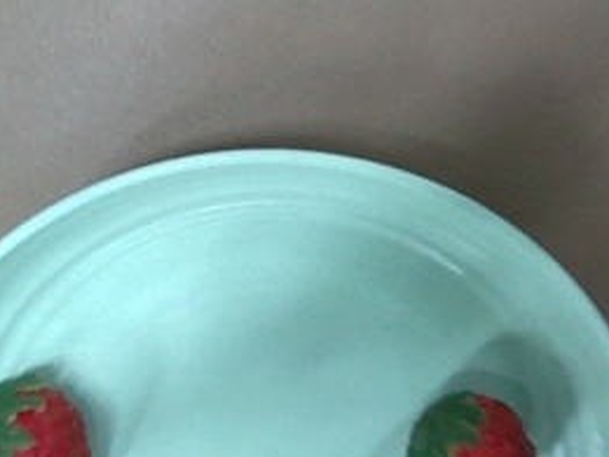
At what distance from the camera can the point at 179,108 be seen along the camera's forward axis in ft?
0.77

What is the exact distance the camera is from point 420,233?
0.745 feet

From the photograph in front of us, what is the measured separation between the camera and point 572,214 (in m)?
0.24

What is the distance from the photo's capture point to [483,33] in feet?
0.75

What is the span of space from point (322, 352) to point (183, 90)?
7.7cm

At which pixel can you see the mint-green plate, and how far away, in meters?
[249,251], 0.237 meters

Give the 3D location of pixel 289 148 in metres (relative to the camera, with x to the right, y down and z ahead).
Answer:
(-0.003, -0.021, 0.237)

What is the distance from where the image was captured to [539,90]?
231 mm

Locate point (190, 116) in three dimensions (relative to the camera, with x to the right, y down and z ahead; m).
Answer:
(-0.028, -0.028, 0.235)

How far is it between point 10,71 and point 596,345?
0.16 m

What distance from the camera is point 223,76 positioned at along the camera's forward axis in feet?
0.76

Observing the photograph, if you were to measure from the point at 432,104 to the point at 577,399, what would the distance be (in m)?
0.09

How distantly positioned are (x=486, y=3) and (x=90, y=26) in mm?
98

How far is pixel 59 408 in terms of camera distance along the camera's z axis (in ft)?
0.77

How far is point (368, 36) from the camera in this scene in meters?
0.23
